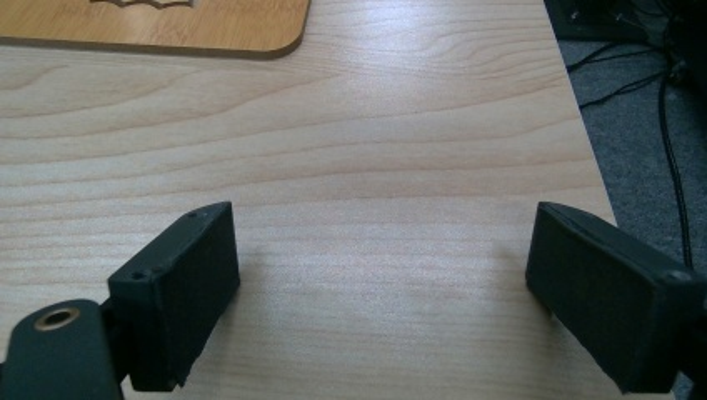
**The surface at (604, 277) — depth?
A: 10.7 cm
B: 6.6 cm**
B

**The mat @ (157, 27) — depth?
A: 52.5 cm
B: 27.9 cm
C: 14.8 cm**
C

**The surface at (349, 97) — depth?
A: 13.4 cm
B: 7.5 cm
C: 4.2 cm**
A

**The surface at (220, 200) — depth?
A: 11.4 cm
B: 5.7 cm**
A

